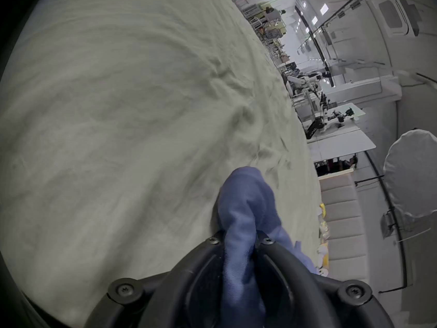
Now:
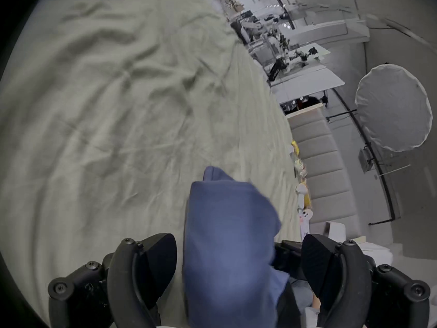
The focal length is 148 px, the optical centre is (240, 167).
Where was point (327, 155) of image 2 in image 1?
[351, 220]
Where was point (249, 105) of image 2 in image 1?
[299, 174]
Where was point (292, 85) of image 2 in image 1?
[327, 145]
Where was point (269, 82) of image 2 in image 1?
[306, 139]
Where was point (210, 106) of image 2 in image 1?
[284, 181]
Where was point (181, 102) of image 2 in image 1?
[274, 181]
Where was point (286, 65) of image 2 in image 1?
[324, 124]
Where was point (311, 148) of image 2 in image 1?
[337, 212]
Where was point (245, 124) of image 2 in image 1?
[297, 193]
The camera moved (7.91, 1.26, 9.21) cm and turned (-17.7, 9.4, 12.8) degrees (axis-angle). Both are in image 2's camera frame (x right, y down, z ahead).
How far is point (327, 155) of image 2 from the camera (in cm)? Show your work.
In image 1: (351, 220)
Lens distortion: too large to triangulate
Depth by eye: about 97.0 cm
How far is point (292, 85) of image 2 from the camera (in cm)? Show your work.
In image 1: (327, 145)
Lens distortion: too large to triangulate
Depth by eye: about 287.3 cm
